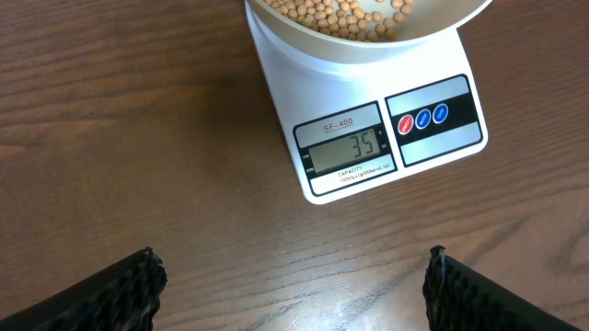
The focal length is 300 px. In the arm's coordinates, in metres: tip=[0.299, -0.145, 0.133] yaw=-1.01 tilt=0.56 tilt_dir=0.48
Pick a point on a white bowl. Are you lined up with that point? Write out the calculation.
White bowl: at (316, 42)
Spot straight below the gripper: (286, 227)
Offset right in the image ≈ 0.012 m
Offset up in the image ≈ 0.102 m
Image right, in the arm's axes = (cos(yaw), sin(yaw)) = (cos(-1.01), sin(-1.01)) = (0.532, -0.847)
Image up, in the arm's axes = (-sin(yaw), cos(yaw)) = (0.847, 0.532)
Move = offset right × image right + offset up × image up = 0.012 × (0.532, -0.847) + 0.102 × (0.847, 0.532) = (0.093, 0.044) m
Goal = tip + move = (0.299, -0.145) + (0.093, 0.044) = (0.392, -0.101) m
Distance to move = √(0.093² + 0.044²) = 0.103 m
Lined up (within 0.02 m)? 0.103 ≥ 0.02, so no
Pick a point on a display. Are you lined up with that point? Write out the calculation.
Display: at (354, 147)
Spot straight below the gripper: (286, 227)
Offset right in the image ≈ 0.050 m
Offset up in the image ≈ 0.061 m
Image right, in the arm's axes = (cos(yaw), sin(yaw)) = (cos(-1.01), sin(-1.01)) = (0.532, -0.847)
Image up, in the arm's axes = (-sin(yaw), cos(yaw)) = (0.847, 0.532)
Move = offset right × image right + offset up × image up = 0.050 × (0.532, -0.847) + 0.061 × (0.847, 0.532) = (0.078, -0.010) m
Goal = tip + move = (0.299, -0.145) + (0.078, -0.010) = (0.377, -0.155) m
Distance to move = √(0.078² + (-0.010)²) = 0.079 m
Lined up (within 0.02 m)? 0.079 ≥ 0.02, so no
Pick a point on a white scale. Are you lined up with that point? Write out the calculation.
White scale: at (383, 119)
Spot straight below the gripper: (286, 227)
Offset right in the image ≈ 0.071 m
Offset up in the image ≈ 0.082 m
Image right, in the arm's axes = (cos(yaw), sin(yaw)) = (cos(-1.01), sin(-1.01)) = (0.532, -0.847)
Image up, in the arm's axes = (-sin(yaw), cos(yaw)) = (0.847, 0.532)
Move = offset right × image right + offset up × image up = 0.071 × (0.532, -0.847) + 0.082 × (0.847, 0.532) = (0.107, -0.017) m
Goal = tip + move = (0.299, -0.145) + (0.107, -0.017) = (0.406, -0.162) m
Distance to move = √(0.107² + (-0.017)²) = 0.108 m
Lined up (within 0.02 m)? 0.108 ≥ 0.02, so no
